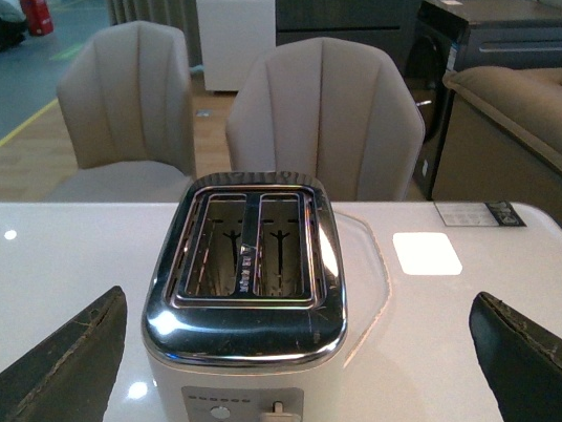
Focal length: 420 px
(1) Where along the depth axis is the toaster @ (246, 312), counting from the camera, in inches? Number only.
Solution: 11.6
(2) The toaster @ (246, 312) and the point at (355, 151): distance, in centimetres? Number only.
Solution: 89.3
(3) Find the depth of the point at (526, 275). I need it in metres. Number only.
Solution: 0.616
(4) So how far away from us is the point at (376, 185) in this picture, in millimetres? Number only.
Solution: 1121
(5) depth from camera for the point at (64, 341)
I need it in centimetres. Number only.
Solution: 7.6
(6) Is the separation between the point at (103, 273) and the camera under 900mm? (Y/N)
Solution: Y.
